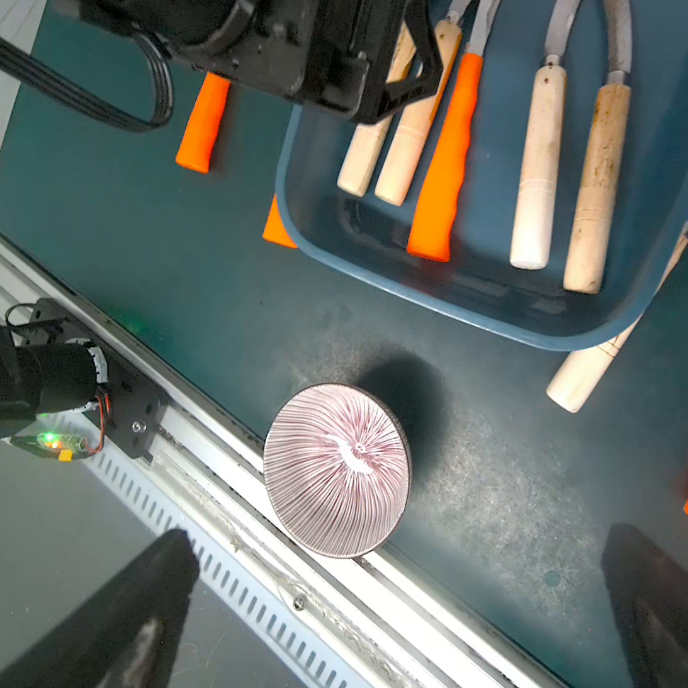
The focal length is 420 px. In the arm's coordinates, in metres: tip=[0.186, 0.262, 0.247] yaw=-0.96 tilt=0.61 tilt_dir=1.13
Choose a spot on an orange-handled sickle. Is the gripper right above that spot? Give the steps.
Orange-handled sickle: at (428, 245)
Going straight down, the gripper lands at: (491, 408)
Offset right in the image ≈ -0.042 m
Offset up in the image ≈ 0.113 m
Image right, in the arm's axes = (cos(yaw), sin(yaw)) = (cos(-0.96), sin(-0.96)) = (0.574, -0.819)
Image up, in the arm's axes = (-sin(yaw), cos(yaw)) = (0.819, 0.574)
Move = offset right × image right + offset up × image up = -0.042 × (0.574, -0.819) + 0.113 × (0.819, 0.574) = (0.068, 0.099) m
New position = tip + move = (0.186, 0.262) + (0.068, 0.099) = (0.254, 0.361) m
Distance to move = √(0.068² + 0.099²) = 0.120 m
Lined up (within 0.02 m)? 0.120 ≥ 0.02, so no
